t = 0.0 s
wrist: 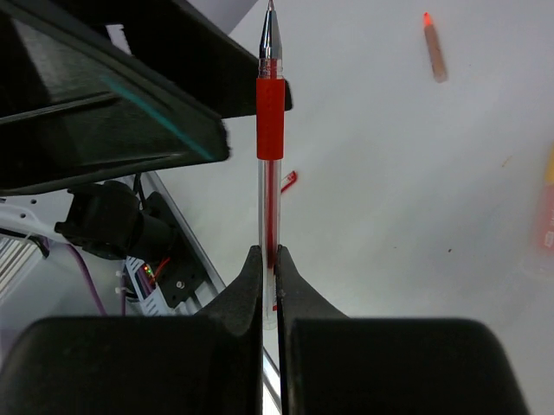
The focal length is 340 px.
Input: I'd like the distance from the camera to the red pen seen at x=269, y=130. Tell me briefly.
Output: Around 12.3 cm.
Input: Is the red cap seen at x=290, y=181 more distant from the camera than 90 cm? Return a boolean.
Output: False
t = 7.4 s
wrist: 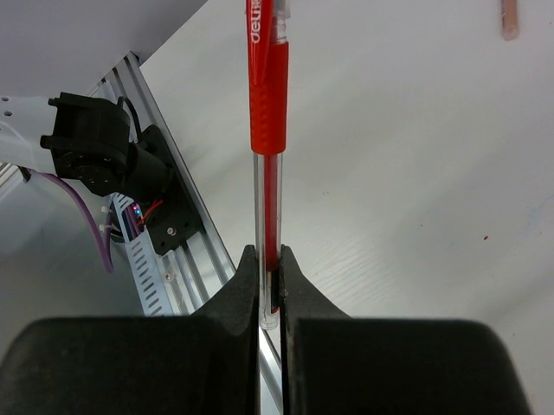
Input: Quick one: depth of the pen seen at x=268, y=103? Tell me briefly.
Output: The pen seen at x=268, y=103 sits about 8.5 cm away.
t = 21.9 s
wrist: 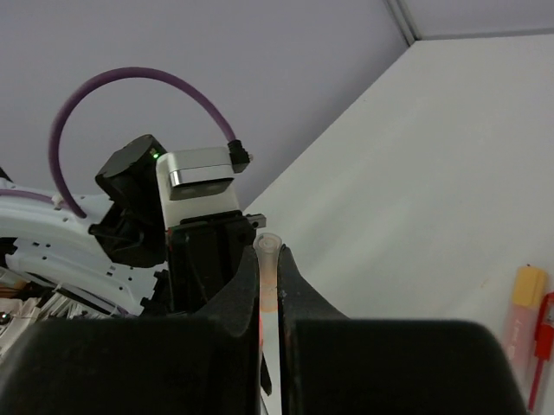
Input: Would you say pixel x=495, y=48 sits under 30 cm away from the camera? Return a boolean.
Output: False
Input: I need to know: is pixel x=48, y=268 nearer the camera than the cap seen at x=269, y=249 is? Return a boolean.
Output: False
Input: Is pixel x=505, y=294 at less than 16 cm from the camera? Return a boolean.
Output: False
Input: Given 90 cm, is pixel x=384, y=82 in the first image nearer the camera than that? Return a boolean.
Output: True
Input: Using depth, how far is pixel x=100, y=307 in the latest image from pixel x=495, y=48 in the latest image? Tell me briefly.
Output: Roughly 100.0 cm.
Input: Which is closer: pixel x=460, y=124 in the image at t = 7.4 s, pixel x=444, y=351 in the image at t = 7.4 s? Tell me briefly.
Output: pixel x=444, y=351 in the image at t = 7.4 s
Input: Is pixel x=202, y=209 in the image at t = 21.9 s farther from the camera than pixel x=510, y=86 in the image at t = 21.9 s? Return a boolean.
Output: False
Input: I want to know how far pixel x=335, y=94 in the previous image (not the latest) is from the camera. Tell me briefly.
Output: I'd estimate 37.8 cm.
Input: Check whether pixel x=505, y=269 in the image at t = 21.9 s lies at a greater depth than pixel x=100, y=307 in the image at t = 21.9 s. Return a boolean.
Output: False
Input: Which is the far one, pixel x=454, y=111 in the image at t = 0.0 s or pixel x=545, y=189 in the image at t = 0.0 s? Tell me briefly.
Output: Pixel x=454, y=111 in the image at t = 0.0 s is farther.
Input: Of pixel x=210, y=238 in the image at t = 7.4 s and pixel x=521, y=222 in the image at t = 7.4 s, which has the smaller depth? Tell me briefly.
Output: That's pixel x=521, y=222 in the image at t = 7.4 s.
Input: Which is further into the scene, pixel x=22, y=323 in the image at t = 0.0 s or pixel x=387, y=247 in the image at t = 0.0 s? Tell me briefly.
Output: Probably pixel x=22, y=323 in the image at t = 0.0 s.
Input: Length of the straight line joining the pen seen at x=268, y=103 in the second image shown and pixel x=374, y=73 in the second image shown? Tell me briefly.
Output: About 32.2 cm.
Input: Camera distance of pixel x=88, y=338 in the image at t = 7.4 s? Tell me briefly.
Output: Maybe 3.4 cm.
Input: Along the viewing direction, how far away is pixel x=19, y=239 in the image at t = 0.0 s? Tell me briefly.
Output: Approximately 67.3 cm.
